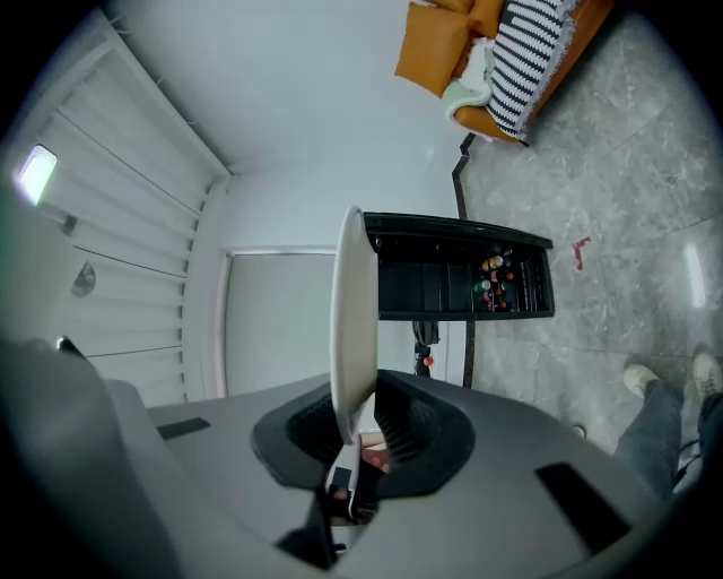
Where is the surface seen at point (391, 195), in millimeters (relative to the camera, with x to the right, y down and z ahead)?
(263, -899, 1535)

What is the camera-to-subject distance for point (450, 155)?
1.412m

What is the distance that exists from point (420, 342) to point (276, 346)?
137.7cm

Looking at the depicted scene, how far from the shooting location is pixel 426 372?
144.5 centimetres

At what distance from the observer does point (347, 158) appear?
158.2 cm

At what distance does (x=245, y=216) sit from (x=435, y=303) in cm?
195.9

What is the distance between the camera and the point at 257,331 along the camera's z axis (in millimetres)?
1540

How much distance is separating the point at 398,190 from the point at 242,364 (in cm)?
238.4

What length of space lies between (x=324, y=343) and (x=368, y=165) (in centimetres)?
184.9

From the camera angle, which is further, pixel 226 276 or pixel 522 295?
pixel 226 276

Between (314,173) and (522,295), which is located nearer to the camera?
(522,295)

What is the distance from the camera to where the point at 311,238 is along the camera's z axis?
1.472m

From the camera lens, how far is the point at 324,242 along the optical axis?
1.463 metres

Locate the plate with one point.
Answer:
[351, 311]

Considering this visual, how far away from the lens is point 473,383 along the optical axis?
4.246ft

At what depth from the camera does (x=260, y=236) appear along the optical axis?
149.1 cm

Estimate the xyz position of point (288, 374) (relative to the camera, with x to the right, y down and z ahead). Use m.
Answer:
(-0.727, 0.837, 1.471)

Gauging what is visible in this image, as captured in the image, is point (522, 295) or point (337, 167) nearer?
point (522, 295)
